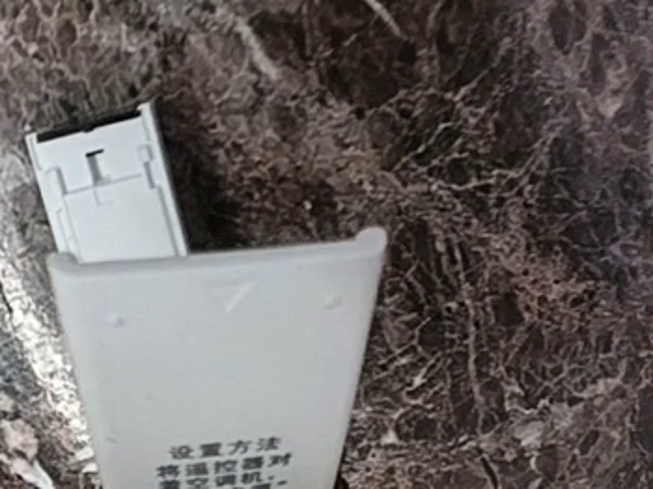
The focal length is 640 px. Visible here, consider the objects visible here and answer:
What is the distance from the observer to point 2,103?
0.477 feet

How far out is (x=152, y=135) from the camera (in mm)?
134

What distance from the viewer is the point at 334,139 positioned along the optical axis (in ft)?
0.547

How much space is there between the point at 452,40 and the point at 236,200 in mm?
73

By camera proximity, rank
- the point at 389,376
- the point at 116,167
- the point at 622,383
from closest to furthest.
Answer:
the point at 116,167 < the point at 389,376 < the point at 622,383

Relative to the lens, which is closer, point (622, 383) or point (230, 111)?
point (230, 111)

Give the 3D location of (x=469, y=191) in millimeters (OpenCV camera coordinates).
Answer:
(41, -14, 179)

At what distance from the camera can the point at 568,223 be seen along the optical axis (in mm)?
189

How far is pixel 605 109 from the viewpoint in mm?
183

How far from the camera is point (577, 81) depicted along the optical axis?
178mm

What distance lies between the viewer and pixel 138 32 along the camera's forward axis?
0.149 m

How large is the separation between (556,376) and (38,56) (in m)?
0.185

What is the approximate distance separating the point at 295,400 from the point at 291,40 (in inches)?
4.47

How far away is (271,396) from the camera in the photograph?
6.7 cm

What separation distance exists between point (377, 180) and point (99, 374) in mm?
121

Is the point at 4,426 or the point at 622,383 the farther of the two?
the point at 622,383

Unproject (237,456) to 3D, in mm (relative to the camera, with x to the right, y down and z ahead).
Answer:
(-10, 24, 71)

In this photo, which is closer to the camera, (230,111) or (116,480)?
(116,480)

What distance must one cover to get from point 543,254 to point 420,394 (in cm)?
5.6

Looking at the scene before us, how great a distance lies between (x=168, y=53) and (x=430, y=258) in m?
0.091

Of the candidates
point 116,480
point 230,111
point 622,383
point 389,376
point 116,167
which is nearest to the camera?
point 116,480

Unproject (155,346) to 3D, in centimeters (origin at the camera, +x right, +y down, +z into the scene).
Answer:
(-1.6, 1.0, 6.0)

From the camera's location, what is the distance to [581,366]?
20.5 centimetres
